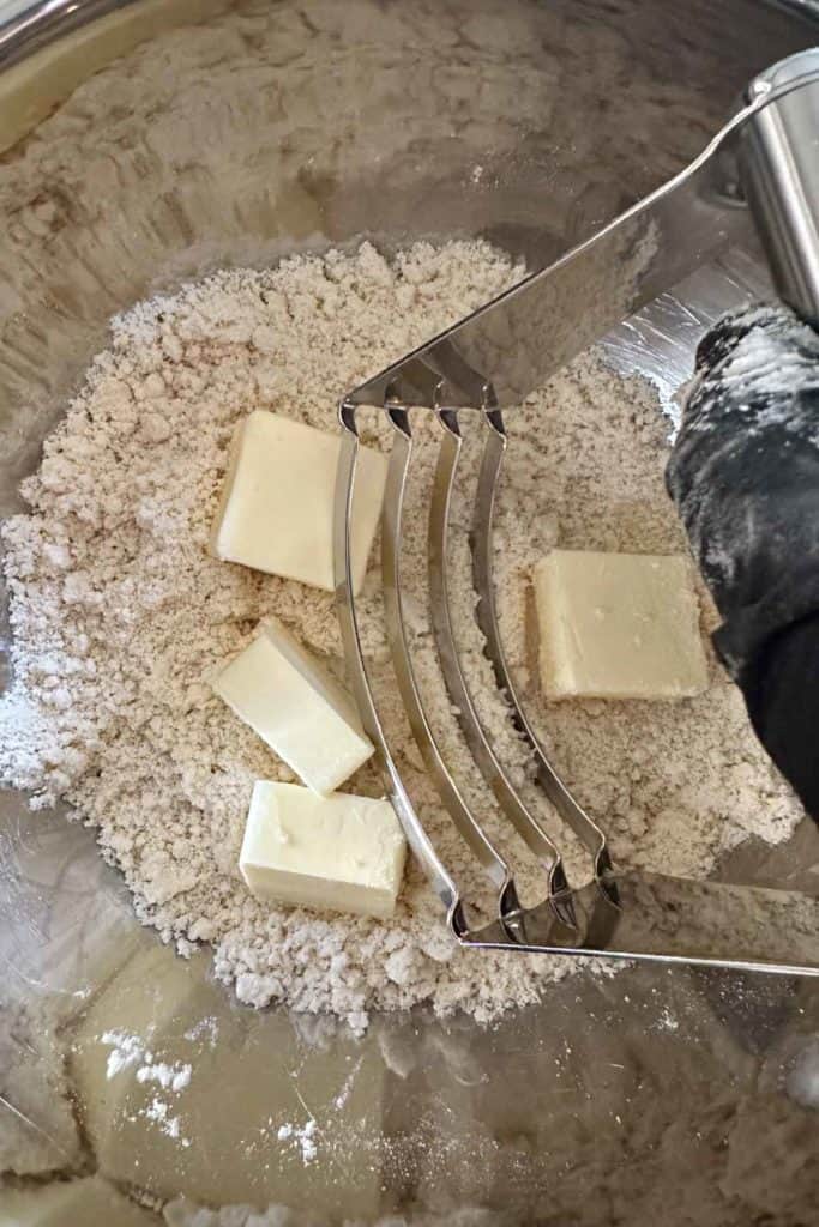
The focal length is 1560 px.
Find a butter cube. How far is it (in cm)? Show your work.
Pixel: (293, 501)
Endpoints: (236, 428), (360, 586)
Span in pixels = √((360 - 236)² + (586 - 428)²) = 201 px
Actual span ≈ 4.0 cm
Distance = focal length × actual span / span in pixels = 1560 × 4.0 / 201 = 31.0 cm
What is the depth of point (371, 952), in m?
0.307
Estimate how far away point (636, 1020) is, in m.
0.313
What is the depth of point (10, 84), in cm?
28.1
